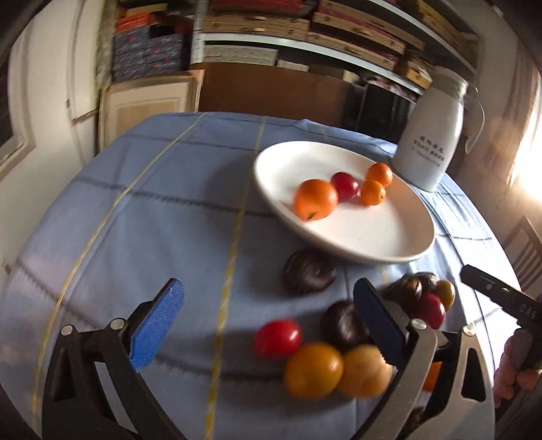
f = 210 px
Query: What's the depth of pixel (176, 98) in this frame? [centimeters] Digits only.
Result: 86.5
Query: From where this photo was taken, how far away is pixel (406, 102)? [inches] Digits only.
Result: 33.2
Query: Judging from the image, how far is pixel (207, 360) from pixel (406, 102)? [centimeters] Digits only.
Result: 135.5
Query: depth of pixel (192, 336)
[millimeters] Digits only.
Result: 127
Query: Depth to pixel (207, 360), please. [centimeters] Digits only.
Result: 11.7
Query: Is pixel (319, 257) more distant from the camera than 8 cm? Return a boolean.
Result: true
